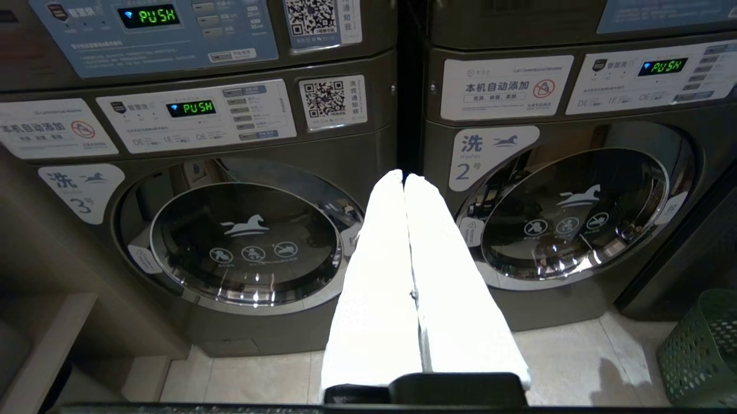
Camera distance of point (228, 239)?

about 840mm

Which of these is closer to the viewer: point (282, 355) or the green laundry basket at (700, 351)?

the green laundry basket at (700, 351)

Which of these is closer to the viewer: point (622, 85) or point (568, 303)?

point (622, 85)

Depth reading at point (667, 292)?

about 1149mm

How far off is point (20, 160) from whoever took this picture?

about 654mm

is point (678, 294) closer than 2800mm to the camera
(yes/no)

yes

